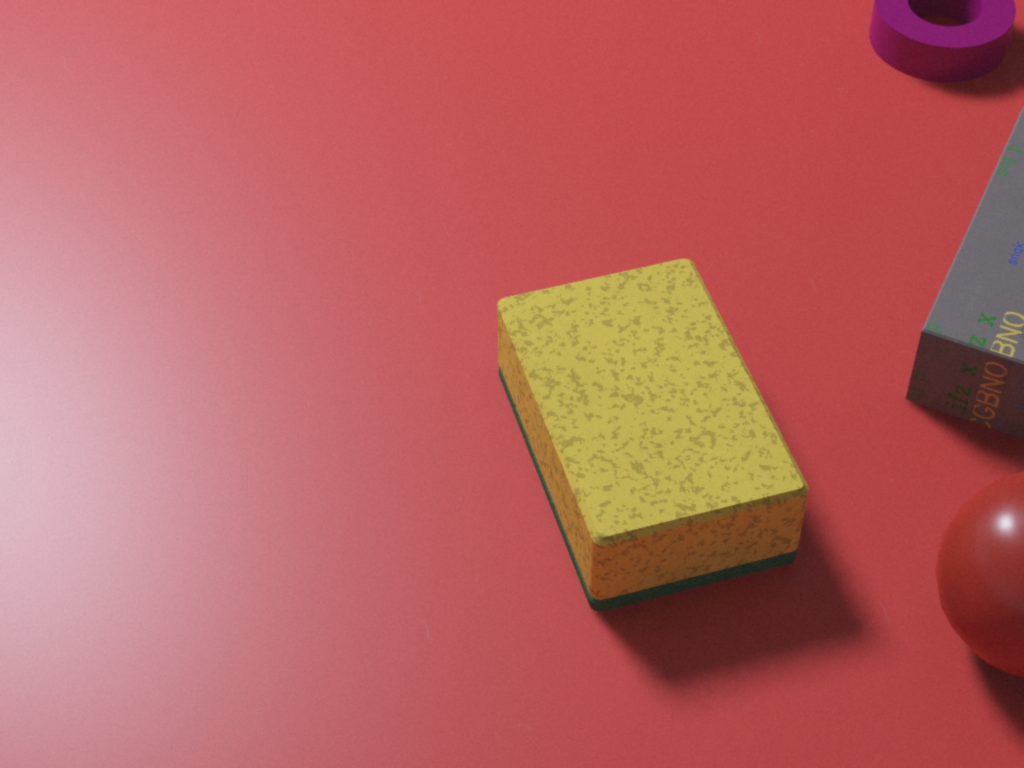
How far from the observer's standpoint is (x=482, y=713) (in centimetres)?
59.1

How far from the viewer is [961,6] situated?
2.676 feet

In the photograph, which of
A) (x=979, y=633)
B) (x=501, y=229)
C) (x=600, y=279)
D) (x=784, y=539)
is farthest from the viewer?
(x=501, y=229)

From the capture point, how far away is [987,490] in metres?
0.585

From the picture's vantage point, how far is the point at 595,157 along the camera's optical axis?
0.764m

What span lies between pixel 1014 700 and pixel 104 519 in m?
0.311

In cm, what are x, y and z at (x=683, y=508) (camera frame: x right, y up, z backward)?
(5.5, -4.0, -59.4)

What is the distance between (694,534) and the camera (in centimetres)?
59.8

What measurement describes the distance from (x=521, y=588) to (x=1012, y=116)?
1.040 feet

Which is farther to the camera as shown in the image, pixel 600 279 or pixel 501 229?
pixel 501 229

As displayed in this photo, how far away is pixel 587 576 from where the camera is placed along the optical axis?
1.999 feet

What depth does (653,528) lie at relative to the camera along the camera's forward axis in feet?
1.937

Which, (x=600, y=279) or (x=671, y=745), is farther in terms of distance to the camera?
(x=600, y=279)

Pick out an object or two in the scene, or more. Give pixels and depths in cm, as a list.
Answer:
- sponge (648,434): 61.5 cm

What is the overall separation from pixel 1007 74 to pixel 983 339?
0.199m

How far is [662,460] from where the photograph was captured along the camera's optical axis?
0.607 metres

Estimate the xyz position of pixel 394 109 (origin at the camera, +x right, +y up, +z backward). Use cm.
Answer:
(-5.0, 11.6, -78.5)

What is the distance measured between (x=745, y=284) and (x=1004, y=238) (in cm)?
9.9
